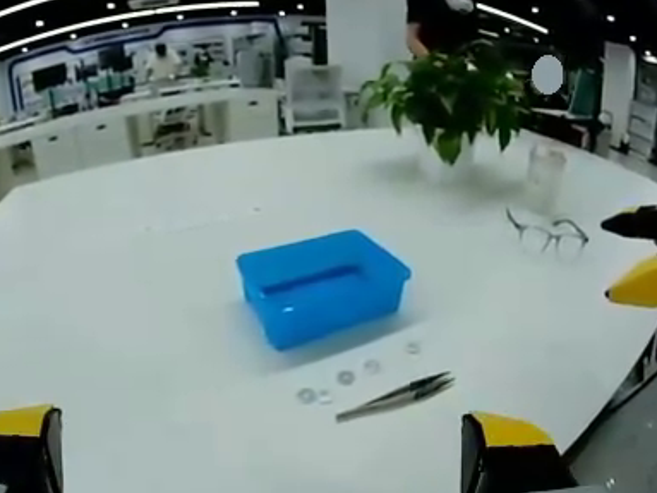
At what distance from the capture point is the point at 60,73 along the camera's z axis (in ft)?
12.466

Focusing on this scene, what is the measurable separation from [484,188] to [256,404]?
71.9 centimetres

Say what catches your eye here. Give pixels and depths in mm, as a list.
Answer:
- container (323, 286): 448 mm
- metal tweezers (397, 394): 310 mm

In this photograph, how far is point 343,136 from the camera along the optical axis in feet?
3.931

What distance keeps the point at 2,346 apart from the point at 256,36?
603.1 centimetres

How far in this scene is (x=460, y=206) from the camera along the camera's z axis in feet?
2.270

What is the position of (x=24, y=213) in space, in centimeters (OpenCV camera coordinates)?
(-71.1, -7.6, 63.3)

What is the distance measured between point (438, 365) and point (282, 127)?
8.844 feet

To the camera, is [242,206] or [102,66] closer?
[242,206]

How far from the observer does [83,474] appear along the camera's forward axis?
19.8cm

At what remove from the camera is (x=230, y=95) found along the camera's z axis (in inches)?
98.93

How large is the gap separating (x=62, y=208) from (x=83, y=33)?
18.247 ft

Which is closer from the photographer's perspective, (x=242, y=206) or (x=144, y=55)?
(x=242, y=206)

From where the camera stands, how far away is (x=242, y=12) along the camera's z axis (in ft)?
15.744

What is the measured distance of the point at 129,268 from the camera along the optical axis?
1.524ft

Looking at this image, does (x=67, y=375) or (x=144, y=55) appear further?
(x=144, y=55)

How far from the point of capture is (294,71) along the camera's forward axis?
2.629m

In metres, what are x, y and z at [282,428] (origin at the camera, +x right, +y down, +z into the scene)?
(-0.034, 0.152, 0.273)
